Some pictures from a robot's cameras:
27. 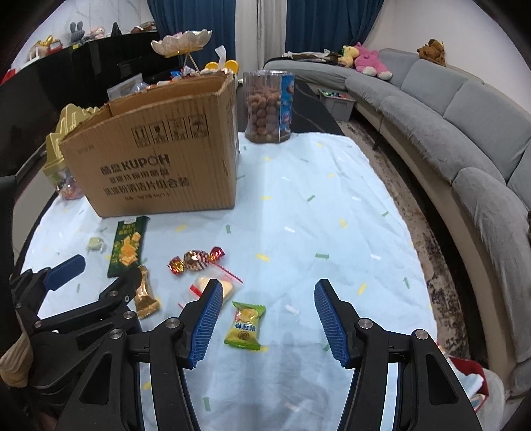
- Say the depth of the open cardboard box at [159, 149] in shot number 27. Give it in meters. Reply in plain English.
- The open cardboard box at [159, 149] in shot number 27 lies at roughly 0.18 metres from the camera.
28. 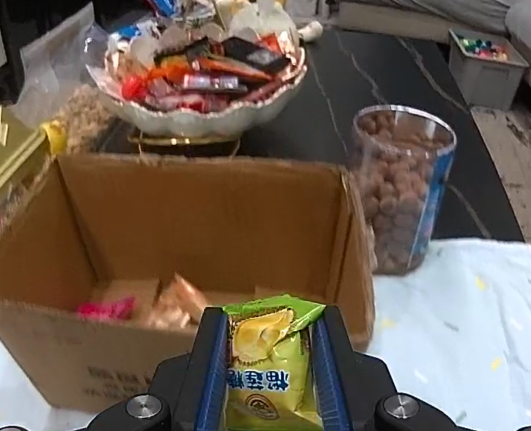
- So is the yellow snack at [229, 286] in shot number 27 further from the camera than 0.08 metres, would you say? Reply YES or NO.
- YES.
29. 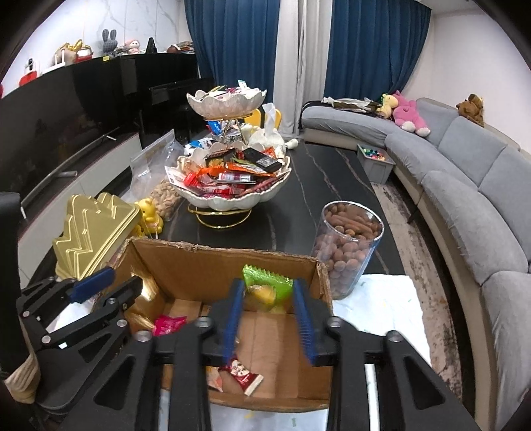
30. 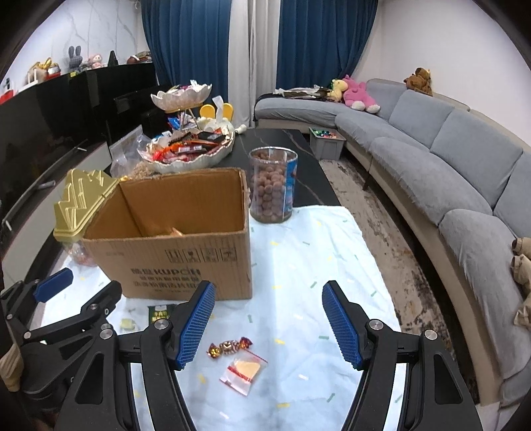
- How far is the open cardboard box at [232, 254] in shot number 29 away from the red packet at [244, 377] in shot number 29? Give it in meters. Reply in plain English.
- Going straight from the open cardboard box at [232, 254] in shot number 29 to the red packet at [244, 377] in shot number 29 covers 0.16 metres.
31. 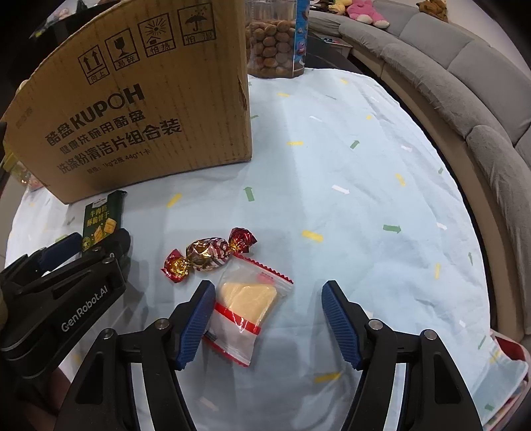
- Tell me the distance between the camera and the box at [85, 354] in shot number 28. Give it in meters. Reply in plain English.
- Measured from the camera, the box at [85, 354] in shot number 28 is 0.25 metres away.
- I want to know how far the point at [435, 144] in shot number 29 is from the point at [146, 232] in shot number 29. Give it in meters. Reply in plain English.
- In the real scene, the point at [435, 144] in shot number 29 and the point at [146, 232] in shot number 29 are separated by 2.23 metres, point to point.
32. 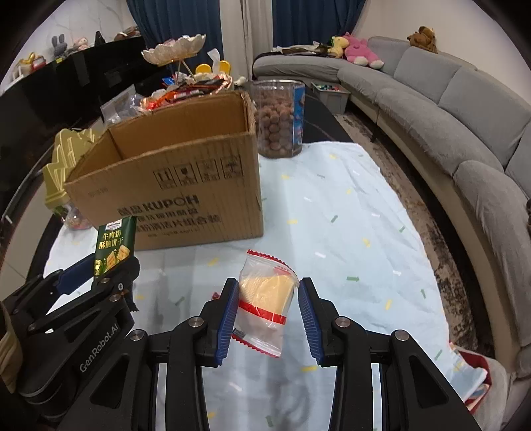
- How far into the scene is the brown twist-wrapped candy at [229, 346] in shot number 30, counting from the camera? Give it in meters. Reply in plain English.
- From where the picture was taken, the brown twist-wrapped candy at [229, 346] in shot number 30 is about 0.24 metres away.
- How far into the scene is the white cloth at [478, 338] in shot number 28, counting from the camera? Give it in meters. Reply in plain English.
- In camera coordinates, the white cloth at [478, 338] in shot number 28 has a depth of 0.38 metres.
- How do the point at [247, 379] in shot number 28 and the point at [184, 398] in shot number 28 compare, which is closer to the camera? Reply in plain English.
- Comparing how far the point at [247, 379] in shot number 28 and the point at [184, 398] in shot number 28 are from the camera, the nearer is the point at [184, 398] in shot number 28.
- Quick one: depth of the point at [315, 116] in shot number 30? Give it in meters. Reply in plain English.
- The scene depth at the point at [315, 116] in shot number 30 is 1.63 metres.
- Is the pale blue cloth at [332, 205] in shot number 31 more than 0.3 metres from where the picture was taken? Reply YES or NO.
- NO.
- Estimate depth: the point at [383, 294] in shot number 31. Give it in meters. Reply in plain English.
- Looking through the camera, the point at [383, 294] in shot number 31 is about 0.12 metres away.
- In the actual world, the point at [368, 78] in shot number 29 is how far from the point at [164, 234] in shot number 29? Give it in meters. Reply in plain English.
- Between the point at [368, 78] in shot number 29 and the point at [164, 234] in shot number 29, the distance is 2.62 metres.
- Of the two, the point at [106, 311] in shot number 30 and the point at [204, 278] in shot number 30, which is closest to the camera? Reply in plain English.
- Weighing the point at [106, 311] in shot number 30 against the point at [204, 278] in shot number 30 for camera distance, the nearer is the point at [106, 311] in shot number 30.
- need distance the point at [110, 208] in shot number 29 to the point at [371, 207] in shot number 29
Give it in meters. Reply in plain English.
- distance from the point at [110, 208] in shot number 29 to the point at [371, 207] in shot number 29 is roughly 0.64 metres
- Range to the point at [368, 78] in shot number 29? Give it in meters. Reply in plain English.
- The point at [368, 78] in shot number 29 has a depth from the camera of 1.71 metres.
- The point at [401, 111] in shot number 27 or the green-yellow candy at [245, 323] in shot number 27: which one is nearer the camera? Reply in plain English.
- When the point at [401, 111] in shot number 27 and the green-yellow candy at [245, 323] in shot number 27 are compared by distance to the camera, the closer is the green-yellow candy at [245, 323] in shot number 27.
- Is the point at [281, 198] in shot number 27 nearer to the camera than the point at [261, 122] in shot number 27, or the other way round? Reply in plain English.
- Measured from the camera, the closer of the point at [261, 122] in shot number 27 and the point at [281, 198] in shot number 27 is the point at [281, 198] in shot number 27.
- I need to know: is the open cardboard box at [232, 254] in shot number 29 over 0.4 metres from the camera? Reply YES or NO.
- NO.
